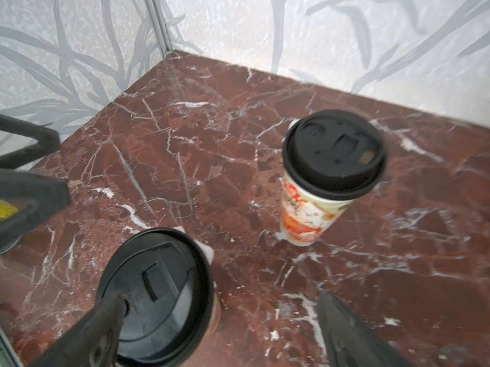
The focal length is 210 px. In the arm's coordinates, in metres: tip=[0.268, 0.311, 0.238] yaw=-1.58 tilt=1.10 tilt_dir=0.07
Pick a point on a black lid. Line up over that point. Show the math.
Black lid: at (334, 152)
Spot straight below the gripper: (246, 329)
Gap right in the picture ~ 0.094 m
Gap up in the picture ~ 0.114 m
Picture right, in the arm's axes = (cos(yaw), sin(yaw)) = (cos(-1.58), sin(-1.58)) = (-0.009, -1.000)
Picture up, in the arm's axes = (-sin(yaw), cos(yaw)) = (1.000, -0.009)
Move = gap right * picture right + gap up * picture up = 0.094 * (-0.009, -1.000) + 0.114 * (1.000, -0.009) = (0.113, -0.095) m
Goal = tip + move = (0.268, 0.311) + (0.113, -0.095) = (0.381, 0.216) m
Distance to move = sqrt(0.113**2 + (-0.095)**2) = 0.148 m
Lined up already (within 0.02 m)? 0.148 >= 0.02, so no
